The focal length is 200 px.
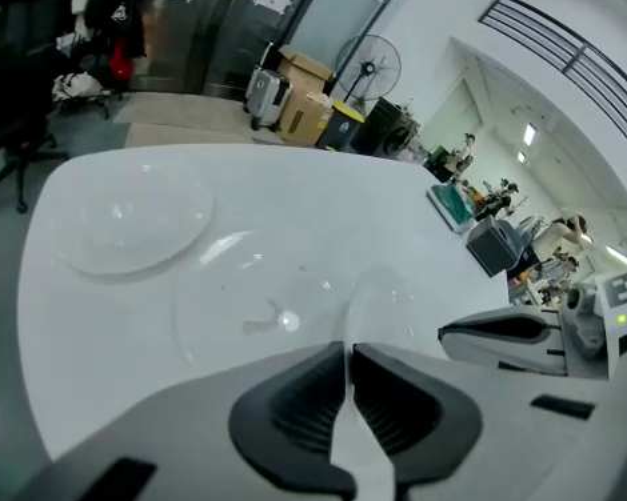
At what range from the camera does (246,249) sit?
0.617ft

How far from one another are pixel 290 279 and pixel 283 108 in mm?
2172

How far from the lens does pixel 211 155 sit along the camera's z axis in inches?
9.60

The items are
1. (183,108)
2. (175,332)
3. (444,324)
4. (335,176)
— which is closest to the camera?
(175,332)

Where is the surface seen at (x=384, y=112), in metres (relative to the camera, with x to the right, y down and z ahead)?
(0.917, -1.899, 2.296)

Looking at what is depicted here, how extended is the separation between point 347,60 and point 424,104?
1954mm

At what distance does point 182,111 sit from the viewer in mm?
1517

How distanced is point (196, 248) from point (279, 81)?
199.9 cm

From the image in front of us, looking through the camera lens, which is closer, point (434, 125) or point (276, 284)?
point (276, 284)

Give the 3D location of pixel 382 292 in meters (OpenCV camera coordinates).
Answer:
(0.084, 0.053, 0.236)

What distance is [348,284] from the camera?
220mm

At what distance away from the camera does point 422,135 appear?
381.9cm

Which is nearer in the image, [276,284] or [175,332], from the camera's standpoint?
[175,332]

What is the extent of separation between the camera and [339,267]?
0.754ft

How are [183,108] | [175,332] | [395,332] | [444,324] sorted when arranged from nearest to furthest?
[175,332], [395,332], [444,324], [183,108]

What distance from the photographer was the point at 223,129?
161.5 cm

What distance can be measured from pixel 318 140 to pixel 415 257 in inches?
88.84

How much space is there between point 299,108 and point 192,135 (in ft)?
3.298

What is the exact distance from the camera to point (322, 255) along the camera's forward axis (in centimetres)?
22.8

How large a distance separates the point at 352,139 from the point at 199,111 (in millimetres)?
2062

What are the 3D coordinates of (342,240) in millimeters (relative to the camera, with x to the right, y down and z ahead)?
(37, -13, 261)

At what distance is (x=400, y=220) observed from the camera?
377 millimetres
